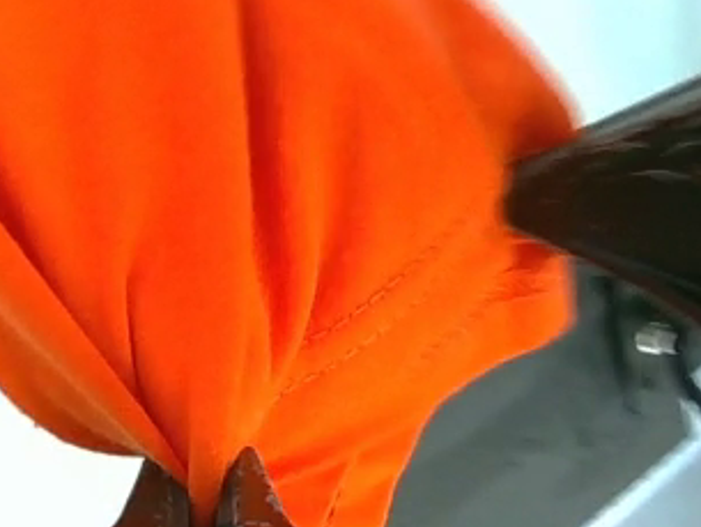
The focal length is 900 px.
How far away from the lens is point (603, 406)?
388mm

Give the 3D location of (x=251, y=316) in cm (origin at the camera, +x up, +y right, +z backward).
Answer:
(-0.8, -1.5, -13.1)

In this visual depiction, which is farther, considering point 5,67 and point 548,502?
point 548,502

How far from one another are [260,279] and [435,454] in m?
0.21

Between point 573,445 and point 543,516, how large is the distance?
3.2cm

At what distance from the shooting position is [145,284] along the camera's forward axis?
12.9 centimetres

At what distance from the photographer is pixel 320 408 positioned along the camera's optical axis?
0.482 ft

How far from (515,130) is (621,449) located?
269mm

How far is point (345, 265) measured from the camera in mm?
150

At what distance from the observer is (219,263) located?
0.13 meters

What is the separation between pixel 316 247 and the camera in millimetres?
146

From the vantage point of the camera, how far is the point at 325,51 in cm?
16.6

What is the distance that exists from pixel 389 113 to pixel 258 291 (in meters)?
0.04

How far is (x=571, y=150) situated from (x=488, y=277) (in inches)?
1.03

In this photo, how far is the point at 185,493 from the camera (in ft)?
0.37

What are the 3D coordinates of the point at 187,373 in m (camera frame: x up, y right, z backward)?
(-0.015, -0.023, -0.122)

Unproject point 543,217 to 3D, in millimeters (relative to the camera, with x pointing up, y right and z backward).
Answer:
(8, 33, -167)

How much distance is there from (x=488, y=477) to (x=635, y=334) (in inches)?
3.43

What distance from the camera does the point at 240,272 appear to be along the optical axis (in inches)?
5.24
